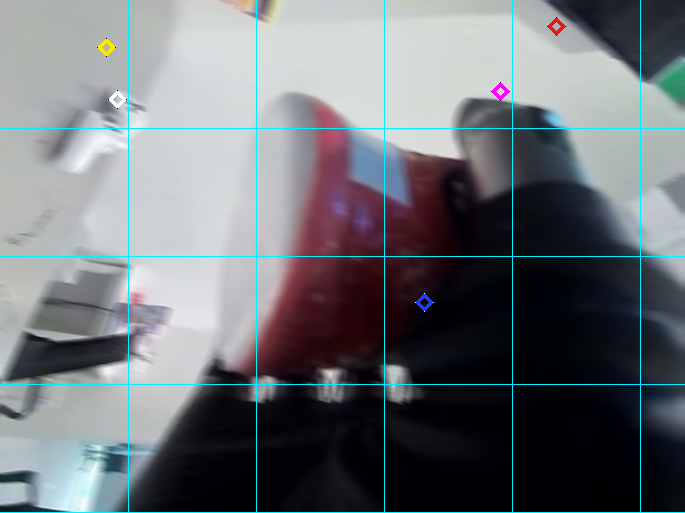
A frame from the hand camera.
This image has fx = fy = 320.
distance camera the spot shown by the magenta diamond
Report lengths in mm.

953 millimetres

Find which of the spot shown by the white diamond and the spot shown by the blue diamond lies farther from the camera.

the spot shown by the white diamond

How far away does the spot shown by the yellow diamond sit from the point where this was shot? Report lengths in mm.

458 millimetres

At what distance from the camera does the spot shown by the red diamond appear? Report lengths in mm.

842 millimetres

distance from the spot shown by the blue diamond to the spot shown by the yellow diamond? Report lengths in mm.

608 millimetres

